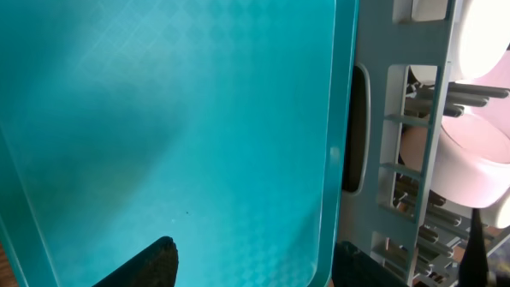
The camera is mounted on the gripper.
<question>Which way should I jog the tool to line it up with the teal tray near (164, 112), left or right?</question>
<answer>Left</answer>
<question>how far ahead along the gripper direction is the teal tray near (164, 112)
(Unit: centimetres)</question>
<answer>13.4 cm</answer>
